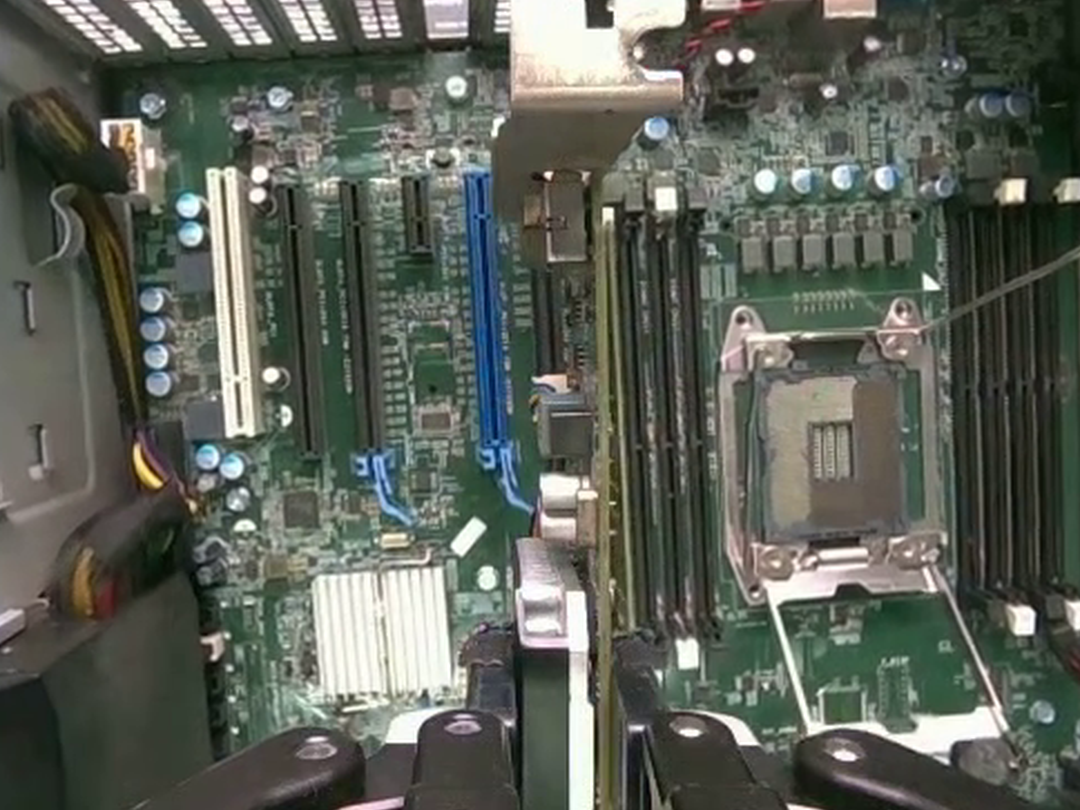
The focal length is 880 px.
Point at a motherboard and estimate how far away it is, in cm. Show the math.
Position in the image: (355, 335)
Edges: (156, 414), (1072, 379)
Size in pixels = √((1072 - 156)² + (414 - 379)²) = 917 px
True size ≈ 31.3 cm
Depth = focal length × true size / size in pixels = 880 × 31.3 / 917 = 30.0 cm
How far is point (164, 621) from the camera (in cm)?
24.9
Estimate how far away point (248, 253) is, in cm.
28.8
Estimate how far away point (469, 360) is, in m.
0.29
